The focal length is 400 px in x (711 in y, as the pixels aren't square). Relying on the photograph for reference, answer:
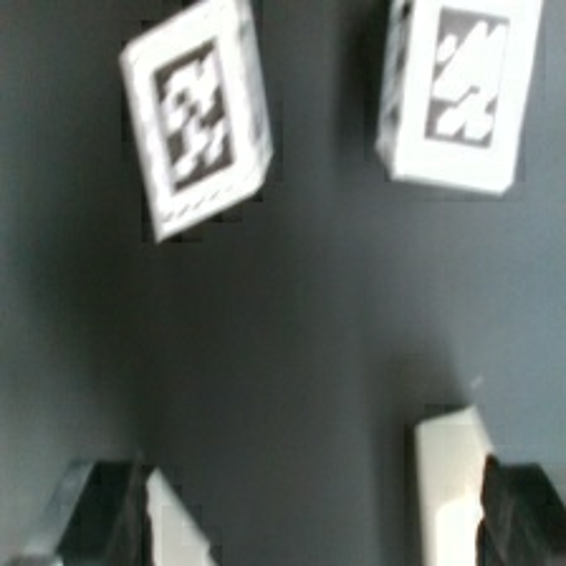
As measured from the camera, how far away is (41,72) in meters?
0.141

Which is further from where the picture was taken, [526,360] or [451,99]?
[526,360]

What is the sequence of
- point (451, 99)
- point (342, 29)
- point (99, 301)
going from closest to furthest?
1. point (451, 99)
2. point (342, 29)
3. point (99, 301)

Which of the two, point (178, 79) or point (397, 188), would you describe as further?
point (397, 188)

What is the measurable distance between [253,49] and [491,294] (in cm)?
9.9

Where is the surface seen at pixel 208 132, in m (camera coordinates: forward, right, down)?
(0.112, -0.022, -0.023)

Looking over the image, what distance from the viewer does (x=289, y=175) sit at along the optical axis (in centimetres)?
14.4

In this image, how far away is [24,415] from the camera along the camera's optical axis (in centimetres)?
16.6

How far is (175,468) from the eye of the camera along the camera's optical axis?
0.167 meters

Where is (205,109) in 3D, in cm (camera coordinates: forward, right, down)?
(11.1, -2.3, -2.6)

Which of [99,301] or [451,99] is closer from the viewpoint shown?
[451,99]

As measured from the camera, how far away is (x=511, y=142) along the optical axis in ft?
0.355

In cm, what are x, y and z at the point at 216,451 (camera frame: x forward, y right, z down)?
(16.5, -2.9, 4.0)

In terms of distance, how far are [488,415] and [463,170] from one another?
73mm

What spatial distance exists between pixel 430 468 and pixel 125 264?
12.1cm

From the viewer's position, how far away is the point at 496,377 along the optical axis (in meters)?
0.154

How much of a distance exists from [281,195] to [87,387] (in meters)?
0.091

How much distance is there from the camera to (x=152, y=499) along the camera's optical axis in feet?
0.546

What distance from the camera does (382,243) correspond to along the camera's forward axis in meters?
0.146

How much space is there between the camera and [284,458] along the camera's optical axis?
164mm

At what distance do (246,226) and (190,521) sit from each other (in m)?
0.078

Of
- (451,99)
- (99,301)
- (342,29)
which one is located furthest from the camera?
(99,301)
